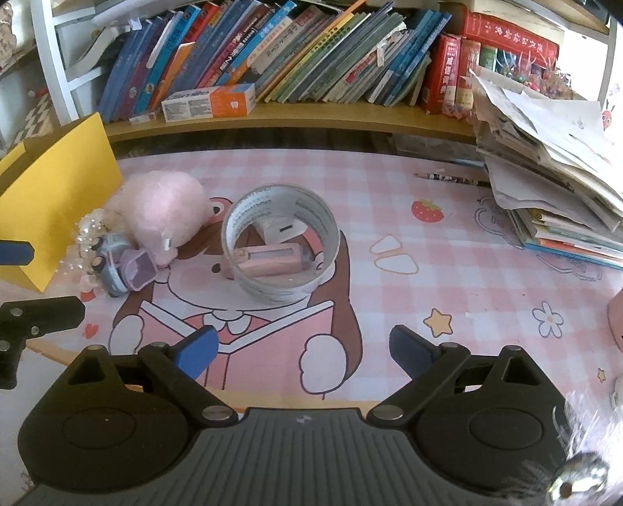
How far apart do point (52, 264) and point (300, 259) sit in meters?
0.295

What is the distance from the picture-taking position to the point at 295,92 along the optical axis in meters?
0.410

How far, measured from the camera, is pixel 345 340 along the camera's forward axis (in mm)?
204

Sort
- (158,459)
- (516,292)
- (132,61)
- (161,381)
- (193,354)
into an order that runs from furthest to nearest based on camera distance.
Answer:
(132,61), (516,292), (193,354), (161,381), (158,459)

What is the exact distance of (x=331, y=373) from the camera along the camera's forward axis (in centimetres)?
18.8

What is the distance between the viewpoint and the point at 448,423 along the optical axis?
0.046 m

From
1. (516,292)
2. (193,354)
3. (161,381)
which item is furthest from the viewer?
(516,292)

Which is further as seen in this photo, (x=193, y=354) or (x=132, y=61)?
(x=132, y=61)

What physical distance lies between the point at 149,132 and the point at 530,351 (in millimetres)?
580

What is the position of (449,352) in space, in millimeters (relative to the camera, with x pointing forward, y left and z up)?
(83, -48, -31)

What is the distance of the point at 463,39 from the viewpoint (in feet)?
1.006

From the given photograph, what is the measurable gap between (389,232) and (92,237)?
0.936 ft

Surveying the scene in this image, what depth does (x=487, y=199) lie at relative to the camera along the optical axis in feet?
1.023

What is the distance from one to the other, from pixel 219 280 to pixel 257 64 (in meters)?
0.357

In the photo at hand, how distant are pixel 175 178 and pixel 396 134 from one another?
1.575 ft

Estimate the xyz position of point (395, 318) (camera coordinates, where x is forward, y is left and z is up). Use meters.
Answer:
(0.214, -0.073, -0.046)

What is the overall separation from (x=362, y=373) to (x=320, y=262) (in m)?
0.104

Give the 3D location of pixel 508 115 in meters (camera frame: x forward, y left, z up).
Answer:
(0.196, -0.194, 0.134)

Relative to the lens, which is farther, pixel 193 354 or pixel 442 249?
pixel 442 249

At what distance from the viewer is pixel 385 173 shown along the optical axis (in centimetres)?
34.6

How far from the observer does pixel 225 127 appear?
15.76 inches

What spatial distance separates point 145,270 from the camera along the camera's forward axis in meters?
0.230

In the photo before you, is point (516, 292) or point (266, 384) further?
point (516, 292)
